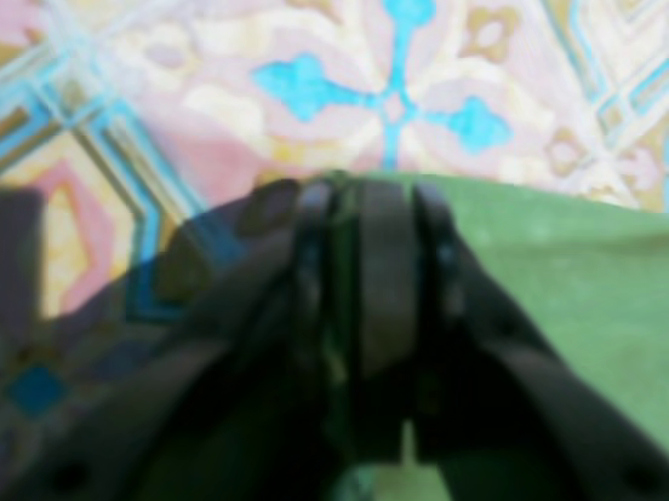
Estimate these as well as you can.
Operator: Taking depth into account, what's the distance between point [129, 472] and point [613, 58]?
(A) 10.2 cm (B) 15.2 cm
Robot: (B) 15.2 cm
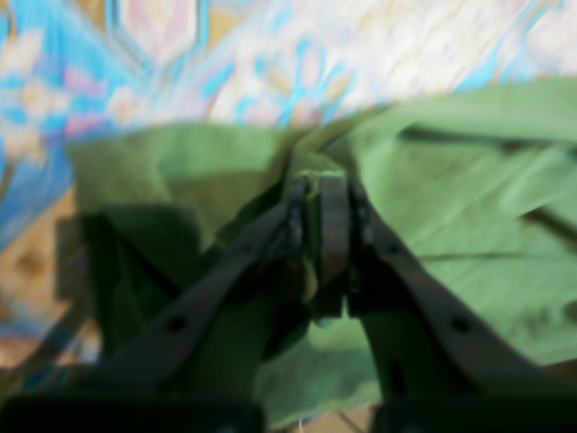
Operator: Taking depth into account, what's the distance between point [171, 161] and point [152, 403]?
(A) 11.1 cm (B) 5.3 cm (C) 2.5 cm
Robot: (A) 11.1 cm
